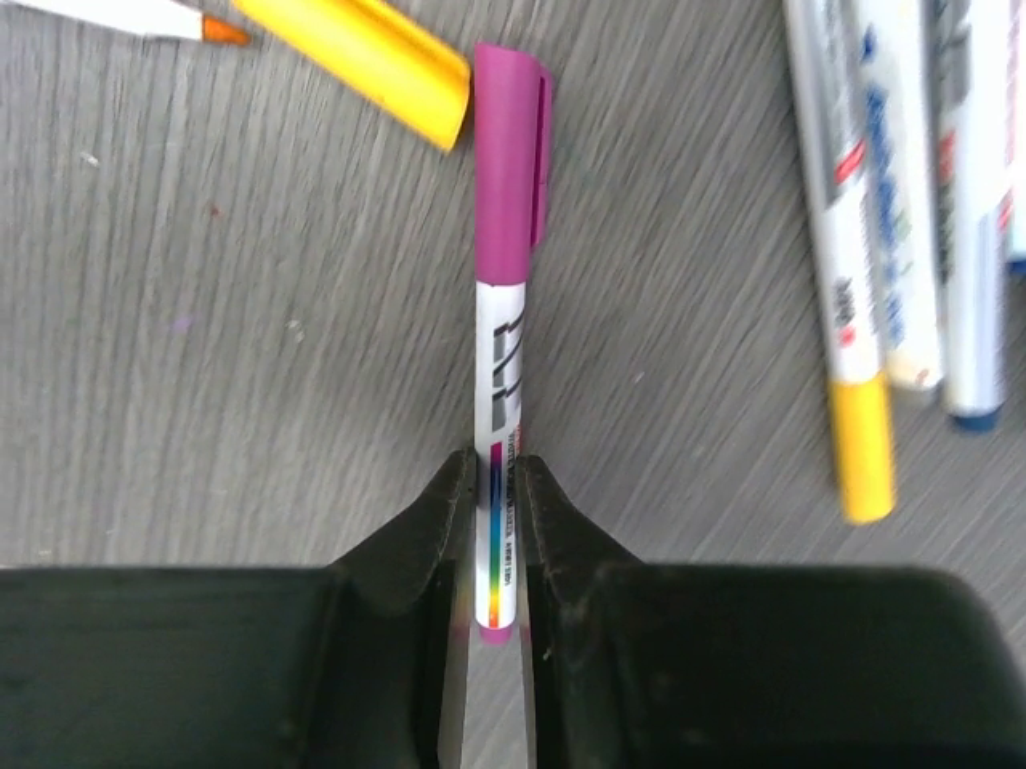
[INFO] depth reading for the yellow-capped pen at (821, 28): 107 millimetres
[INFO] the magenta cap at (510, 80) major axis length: 40 millimetres
